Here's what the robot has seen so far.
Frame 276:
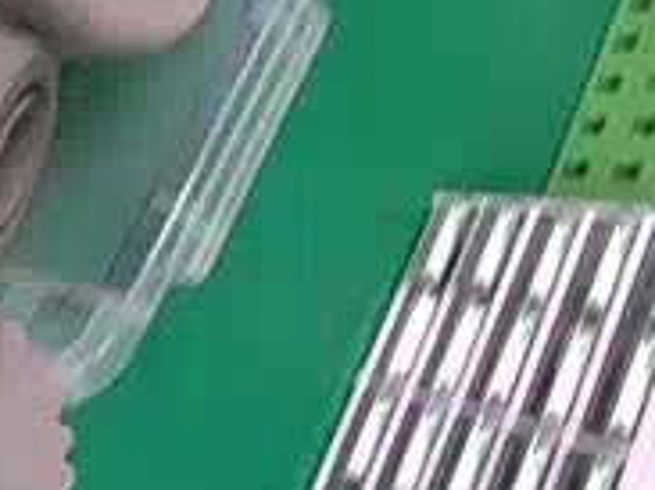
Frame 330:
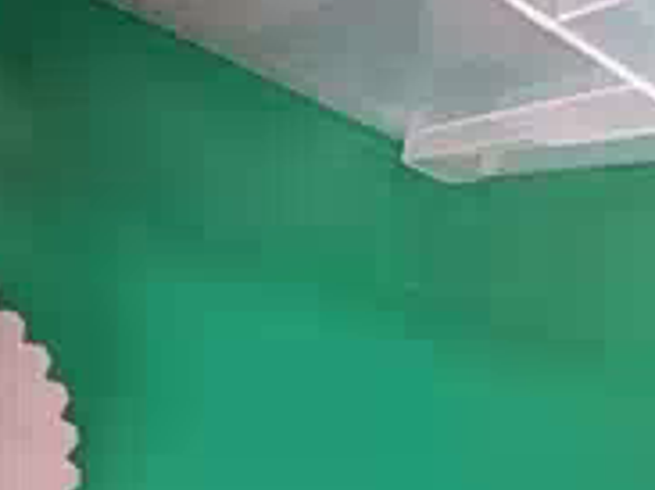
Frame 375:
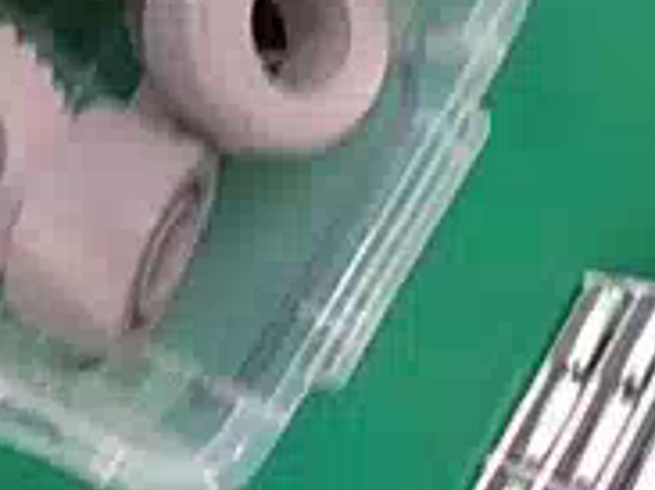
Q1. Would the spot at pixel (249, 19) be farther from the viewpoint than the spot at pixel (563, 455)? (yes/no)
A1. no

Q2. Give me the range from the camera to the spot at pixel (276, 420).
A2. 11.5 inches

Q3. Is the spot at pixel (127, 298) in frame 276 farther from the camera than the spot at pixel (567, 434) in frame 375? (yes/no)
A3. no

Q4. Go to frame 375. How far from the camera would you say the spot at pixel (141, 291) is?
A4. 11.9 inches

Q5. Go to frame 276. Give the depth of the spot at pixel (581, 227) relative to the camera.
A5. 21.7 inches

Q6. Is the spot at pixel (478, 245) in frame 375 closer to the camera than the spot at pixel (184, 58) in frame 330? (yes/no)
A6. no

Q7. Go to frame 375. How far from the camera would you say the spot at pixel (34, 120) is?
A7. 11.8 inches

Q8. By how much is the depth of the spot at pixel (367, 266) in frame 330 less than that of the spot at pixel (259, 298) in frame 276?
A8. 9.5 inches

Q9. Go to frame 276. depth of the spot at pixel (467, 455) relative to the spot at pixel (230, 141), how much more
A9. 7.7 inches

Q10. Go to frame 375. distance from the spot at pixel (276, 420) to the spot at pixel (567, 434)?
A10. 12.7 inches

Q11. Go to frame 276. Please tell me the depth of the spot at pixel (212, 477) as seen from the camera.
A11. 19.8 inches

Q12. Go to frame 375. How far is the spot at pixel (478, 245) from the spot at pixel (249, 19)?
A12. 11.5 inches

